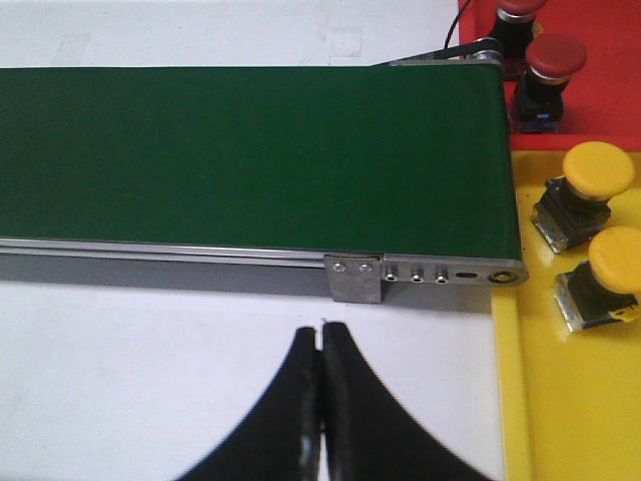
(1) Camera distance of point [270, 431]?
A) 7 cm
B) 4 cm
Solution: A) 7 cm
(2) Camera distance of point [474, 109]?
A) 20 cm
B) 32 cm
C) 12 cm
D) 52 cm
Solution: B) 32 cm
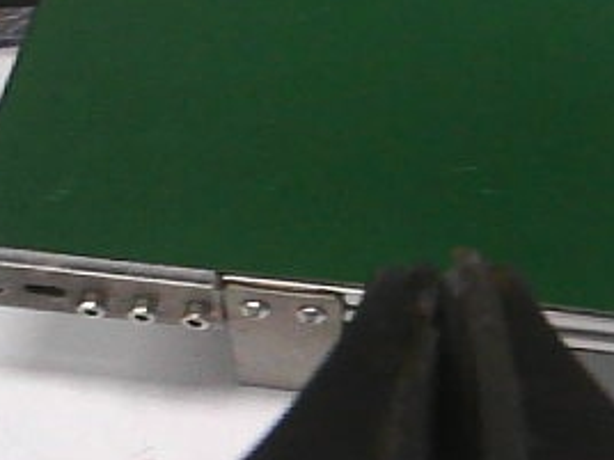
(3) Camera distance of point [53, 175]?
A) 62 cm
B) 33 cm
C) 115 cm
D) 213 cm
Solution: B) 33 cm
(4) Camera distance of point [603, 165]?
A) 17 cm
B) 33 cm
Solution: B) 33 cm
